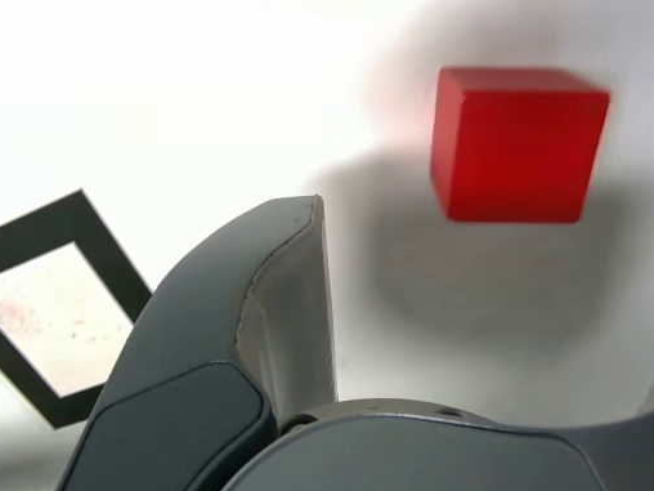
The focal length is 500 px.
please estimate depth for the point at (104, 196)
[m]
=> That's 0.198 metres.
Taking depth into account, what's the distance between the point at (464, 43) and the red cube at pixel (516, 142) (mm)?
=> Around 45 millimetres.
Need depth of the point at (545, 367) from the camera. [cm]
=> I'd say 22.9 centimetres.
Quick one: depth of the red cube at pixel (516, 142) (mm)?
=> Roughly 144 millimetres from the viewpoint.
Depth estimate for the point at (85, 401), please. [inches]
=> Close to 9.9 inches.
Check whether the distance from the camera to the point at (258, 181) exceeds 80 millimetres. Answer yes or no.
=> Yes.
